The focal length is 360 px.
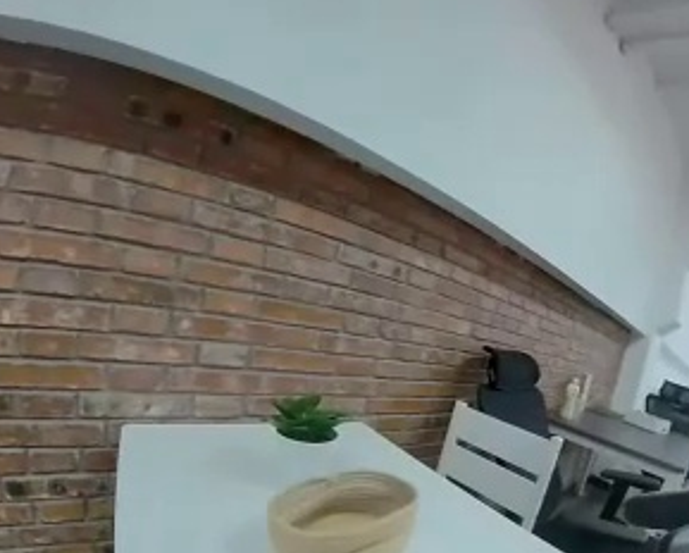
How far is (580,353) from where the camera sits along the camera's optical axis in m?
1.808

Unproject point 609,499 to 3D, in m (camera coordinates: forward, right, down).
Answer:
(0.963, 1.012, 0.848)

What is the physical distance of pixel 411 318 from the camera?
1142 mm

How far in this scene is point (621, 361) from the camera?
2228mm

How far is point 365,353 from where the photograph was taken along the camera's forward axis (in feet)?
3.474

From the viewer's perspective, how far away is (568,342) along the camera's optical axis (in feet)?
5.616

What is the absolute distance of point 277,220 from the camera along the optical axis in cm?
92.8

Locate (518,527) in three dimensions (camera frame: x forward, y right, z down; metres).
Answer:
(0.475, 0.288, 0.438)

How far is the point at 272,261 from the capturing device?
0.926m

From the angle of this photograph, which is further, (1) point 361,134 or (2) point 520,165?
(2) point 520,165

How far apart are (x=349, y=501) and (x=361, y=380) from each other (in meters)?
0.585

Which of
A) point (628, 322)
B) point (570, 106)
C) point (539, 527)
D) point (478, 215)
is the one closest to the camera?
point (539, 527)

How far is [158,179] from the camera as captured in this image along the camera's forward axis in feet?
2.614

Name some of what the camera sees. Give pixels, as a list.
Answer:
- box (342, 525)

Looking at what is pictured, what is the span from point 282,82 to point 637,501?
0.892 metres

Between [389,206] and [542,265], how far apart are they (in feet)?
2.541

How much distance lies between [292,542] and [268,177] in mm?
780

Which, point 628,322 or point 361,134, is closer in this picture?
point 361,134
